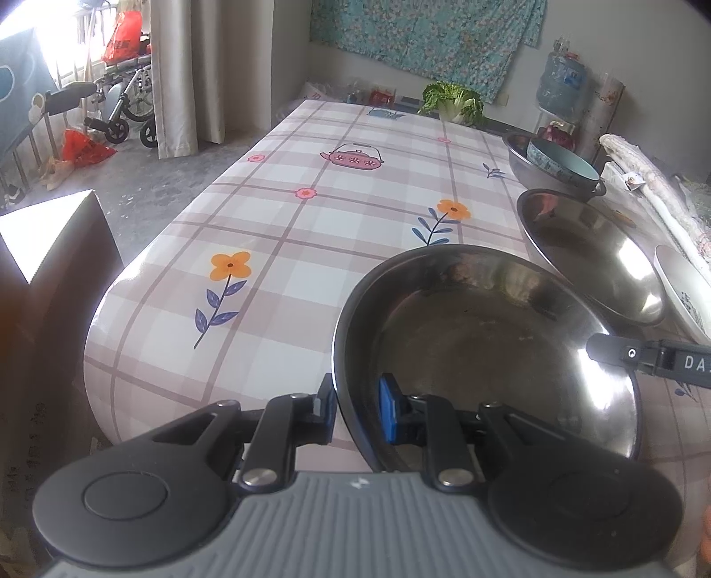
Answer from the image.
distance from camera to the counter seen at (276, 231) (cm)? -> 26.9 cm
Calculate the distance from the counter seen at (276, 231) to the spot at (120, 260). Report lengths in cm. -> 53.2 cm
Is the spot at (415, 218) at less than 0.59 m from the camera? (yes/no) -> yes
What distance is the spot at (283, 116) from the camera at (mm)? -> 1602 mm
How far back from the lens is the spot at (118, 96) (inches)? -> 41.4 in
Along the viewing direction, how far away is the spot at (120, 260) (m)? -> 0.570 m
